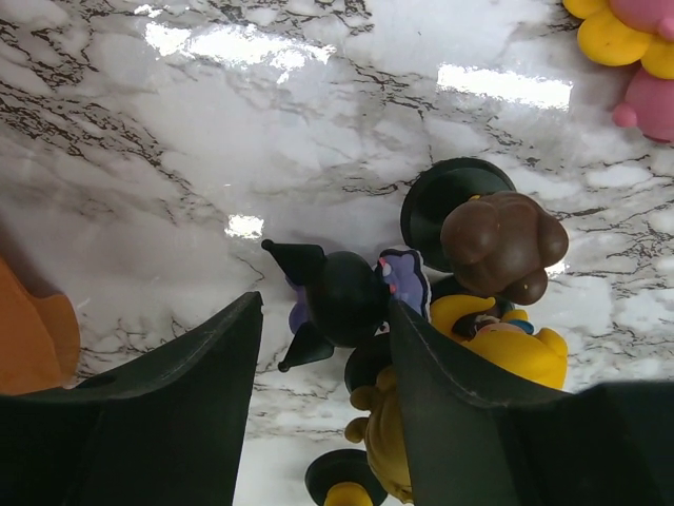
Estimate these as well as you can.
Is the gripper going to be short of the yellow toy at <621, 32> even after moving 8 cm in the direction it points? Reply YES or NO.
NO
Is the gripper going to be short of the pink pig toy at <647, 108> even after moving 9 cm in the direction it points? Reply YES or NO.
NO
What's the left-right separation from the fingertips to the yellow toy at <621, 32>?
9.1 cm right
